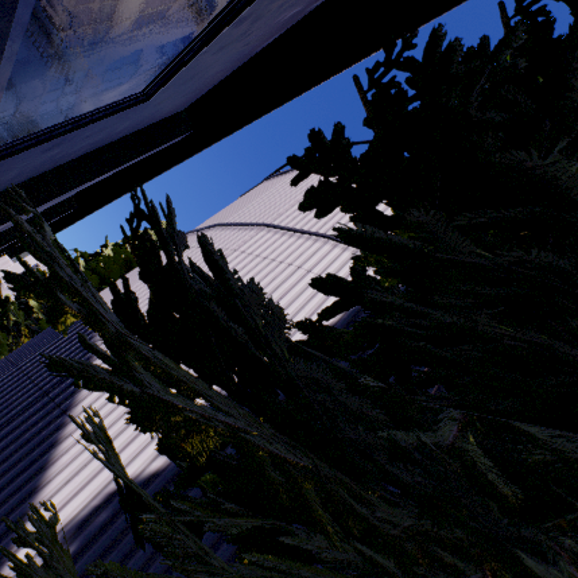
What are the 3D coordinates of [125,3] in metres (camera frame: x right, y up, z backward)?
(-1.21, 2.11, -2.88)

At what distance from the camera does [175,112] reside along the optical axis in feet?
29.7

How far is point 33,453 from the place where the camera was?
5023 millimetres

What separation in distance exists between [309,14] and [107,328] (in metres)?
6.23

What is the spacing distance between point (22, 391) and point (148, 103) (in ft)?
14.9

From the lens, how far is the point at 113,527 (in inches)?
168

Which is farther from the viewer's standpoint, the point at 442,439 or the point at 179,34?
the point at 179,34

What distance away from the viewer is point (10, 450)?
5135 mm

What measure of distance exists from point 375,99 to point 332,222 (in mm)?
5238

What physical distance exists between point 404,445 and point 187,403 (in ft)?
2.43

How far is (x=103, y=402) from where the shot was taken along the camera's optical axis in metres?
5.40

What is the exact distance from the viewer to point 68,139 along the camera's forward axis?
18.9ft

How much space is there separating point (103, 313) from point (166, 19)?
10.4 feet

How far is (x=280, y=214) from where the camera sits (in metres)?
8.35

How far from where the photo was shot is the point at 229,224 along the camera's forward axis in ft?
29.1

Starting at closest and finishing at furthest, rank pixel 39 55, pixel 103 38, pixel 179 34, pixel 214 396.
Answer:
1. pixel 214 396
2. pixel 39 55
3. pixel 103 38
4. pixel 179 34

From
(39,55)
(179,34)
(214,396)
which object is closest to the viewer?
(214,396)

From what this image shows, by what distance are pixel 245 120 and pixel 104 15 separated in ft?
18.3

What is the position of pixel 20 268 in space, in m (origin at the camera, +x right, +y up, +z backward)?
(-24.93, 2.10, -39.10)

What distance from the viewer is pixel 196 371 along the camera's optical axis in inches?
94.6

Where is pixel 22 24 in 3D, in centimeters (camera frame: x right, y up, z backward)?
(-149, 147, -217)

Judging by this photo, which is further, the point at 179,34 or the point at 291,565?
the point at 179,34
